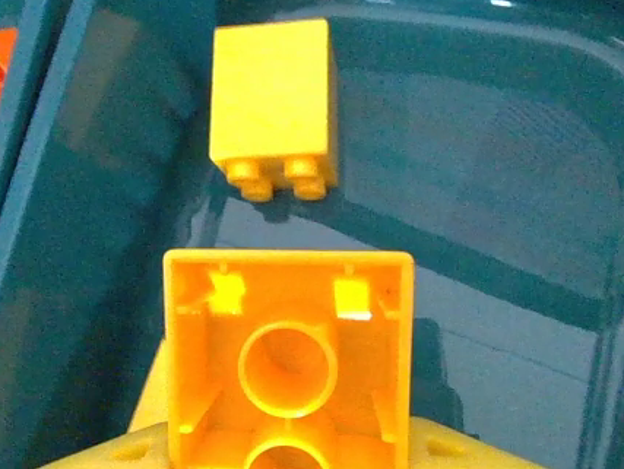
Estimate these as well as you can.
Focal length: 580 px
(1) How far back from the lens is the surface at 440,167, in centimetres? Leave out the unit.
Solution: 17.6
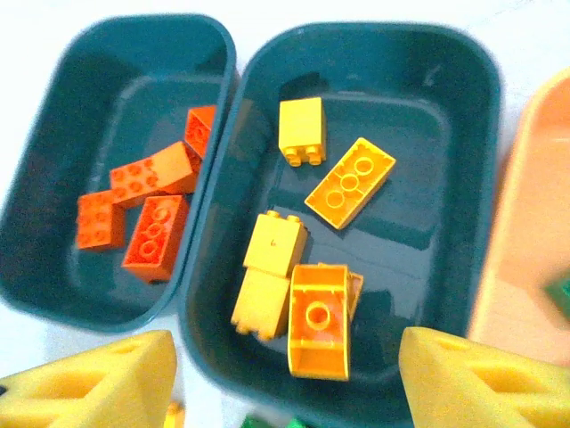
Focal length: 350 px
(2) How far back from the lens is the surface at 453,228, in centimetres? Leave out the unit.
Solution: 23.0
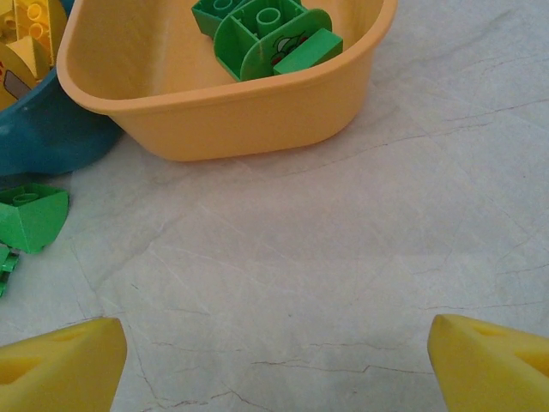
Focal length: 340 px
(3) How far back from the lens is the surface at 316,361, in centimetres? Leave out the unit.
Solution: 14.8
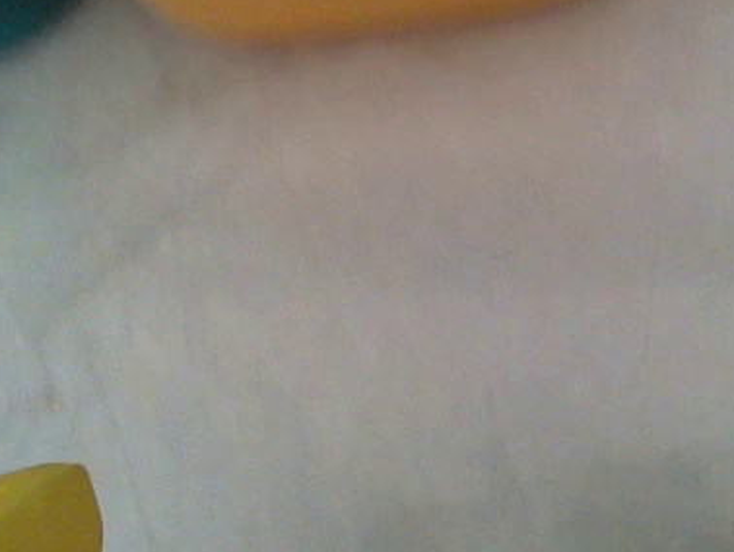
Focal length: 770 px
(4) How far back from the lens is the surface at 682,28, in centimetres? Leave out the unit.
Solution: 16.3
